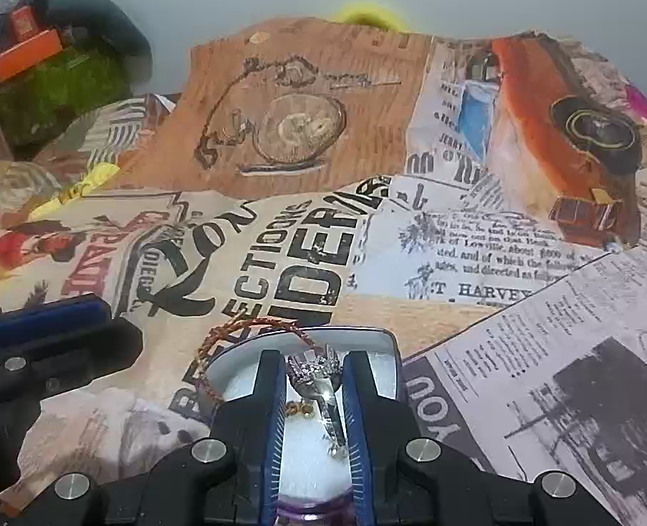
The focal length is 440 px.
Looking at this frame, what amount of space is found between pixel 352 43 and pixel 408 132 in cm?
29.9

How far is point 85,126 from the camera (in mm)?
1080

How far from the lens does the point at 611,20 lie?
101.6cm

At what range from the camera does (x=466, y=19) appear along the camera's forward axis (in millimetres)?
1199

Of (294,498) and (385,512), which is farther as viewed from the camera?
(294,498)

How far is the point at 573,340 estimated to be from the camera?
0.23m

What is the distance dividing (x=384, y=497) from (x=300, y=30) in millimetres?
775

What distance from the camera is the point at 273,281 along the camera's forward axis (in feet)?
0.97

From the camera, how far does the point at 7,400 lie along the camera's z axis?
90 millimetres

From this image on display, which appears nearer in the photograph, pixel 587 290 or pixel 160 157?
pixel 587 290

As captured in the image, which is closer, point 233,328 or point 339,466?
point 339,466

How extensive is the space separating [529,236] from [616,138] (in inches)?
14.38

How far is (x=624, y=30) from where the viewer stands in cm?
102.0

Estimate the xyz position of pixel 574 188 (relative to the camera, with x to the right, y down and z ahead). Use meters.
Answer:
(0.317, -0.093, 0.487)

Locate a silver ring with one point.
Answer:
(317, 368)

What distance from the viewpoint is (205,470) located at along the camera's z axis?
0.07 m

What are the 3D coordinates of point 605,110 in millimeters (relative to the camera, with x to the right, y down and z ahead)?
(419, -222, 528)

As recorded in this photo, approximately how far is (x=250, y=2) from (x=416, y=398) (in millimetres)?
1521
